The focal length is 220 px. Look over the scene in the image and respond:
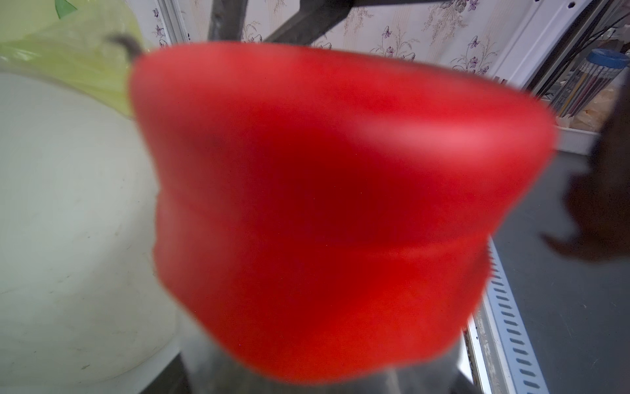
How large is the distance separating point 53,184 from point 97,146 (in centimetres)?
2.1

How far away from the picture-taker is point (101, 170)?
0.335 feet

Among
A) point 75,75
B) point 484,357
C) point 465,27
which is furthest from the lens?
point 465,27

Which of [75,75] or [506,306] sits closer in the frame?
[75,75]

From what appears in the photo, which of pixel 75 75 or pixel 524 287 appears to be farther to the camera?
pixel 524 287

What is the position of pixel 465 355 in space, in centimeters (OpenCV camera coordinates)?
(20.5, 20.1, 29.2)

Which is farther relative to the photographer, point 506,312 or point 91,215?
point 506,312

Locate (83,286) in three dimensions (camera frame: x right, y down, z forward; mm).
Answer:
(-112, 43, 108)

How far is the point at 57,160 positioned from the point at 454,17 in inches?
29.43

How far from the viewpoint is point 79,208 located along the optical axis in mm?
98

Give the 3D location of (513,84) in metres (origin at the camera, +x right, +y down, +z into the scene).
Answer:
(0.543, -0.275, 0.590)

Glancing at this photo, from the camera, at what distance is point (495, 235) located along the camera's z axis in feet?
1.343

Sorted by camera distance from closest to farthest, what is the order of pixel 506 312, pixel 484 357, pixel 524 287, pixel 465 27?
pixel 484 357 < pixel 506 312 < pixel 524 287 < pixel 465 27

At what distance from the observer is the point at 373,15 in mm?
565

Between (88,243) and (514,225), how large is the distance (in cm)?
59.5

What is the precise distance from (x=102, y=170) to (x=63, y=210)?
21 mm

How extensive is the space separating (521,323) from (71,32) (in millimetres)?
526

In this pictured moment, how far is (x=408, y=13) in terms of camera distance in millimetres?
550

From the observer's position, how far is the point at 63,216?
95mm

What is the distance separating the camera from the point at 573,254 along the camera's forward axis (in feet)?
1.298

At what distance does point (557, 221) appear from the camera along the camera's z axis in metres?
0.440

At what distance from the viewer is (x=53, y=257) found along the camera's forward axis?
96mm

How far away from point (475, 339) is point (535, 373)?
7.1cm
